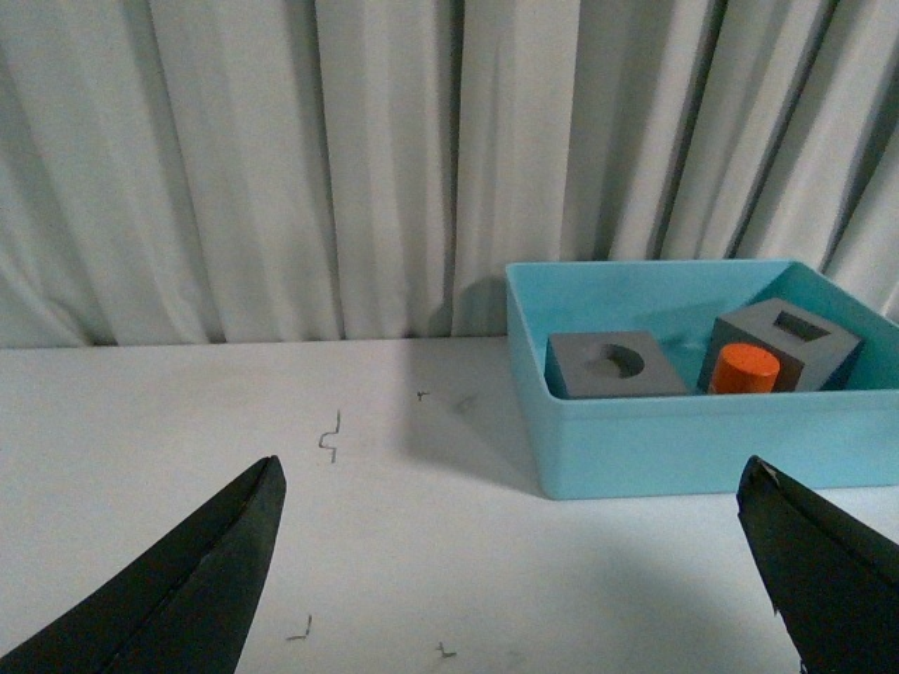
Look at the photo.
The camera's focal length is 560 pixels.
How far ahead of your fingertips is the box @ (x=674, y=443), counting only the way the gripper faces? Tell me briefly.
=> Along the tool axis, the box @ (x=674, y=443) sits beyond the tool tip by 23.4 cm.
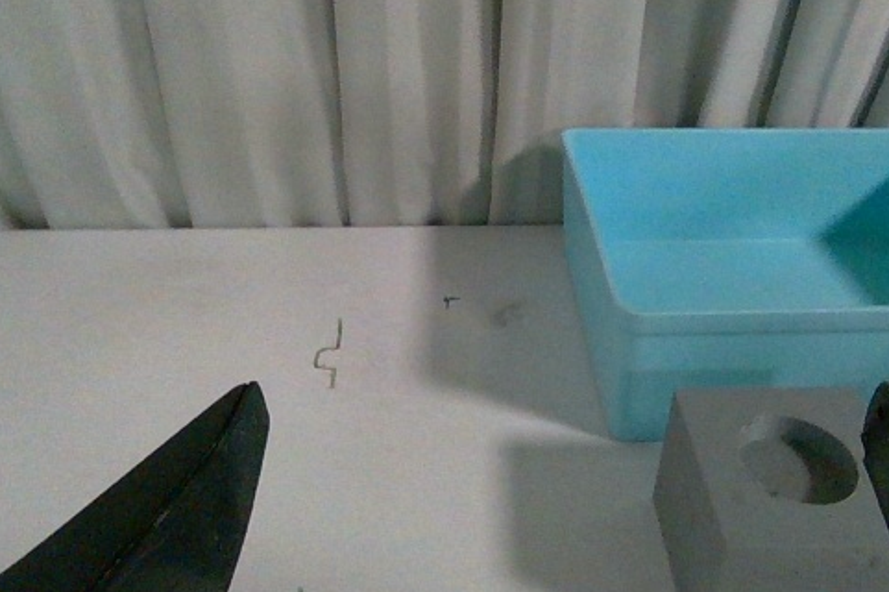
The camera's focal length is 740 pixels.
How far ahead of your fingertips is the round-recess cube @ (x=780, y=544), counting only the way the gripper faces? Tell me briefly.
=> Along the tool axis, the round-recess cube @ (x=780, y=544) sits beyond the tool tip by 10.9 cm.
